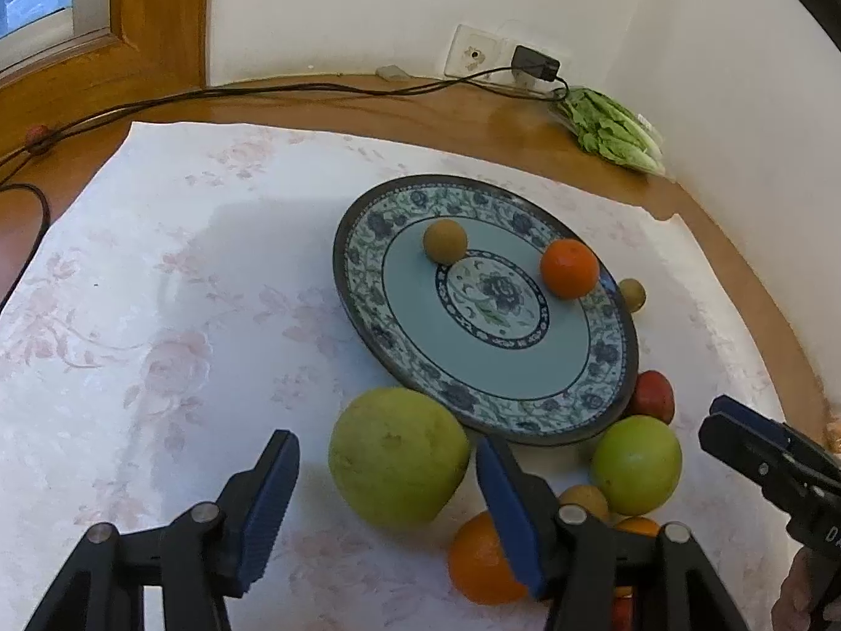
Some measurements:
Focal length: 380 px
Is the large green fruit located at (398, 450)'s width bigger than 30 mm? Yes.
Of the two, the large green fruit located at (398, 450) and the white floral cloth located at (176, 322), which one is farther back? Probably the white floral cloth.
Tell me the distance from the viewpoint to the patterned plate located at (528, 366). 173 mm.
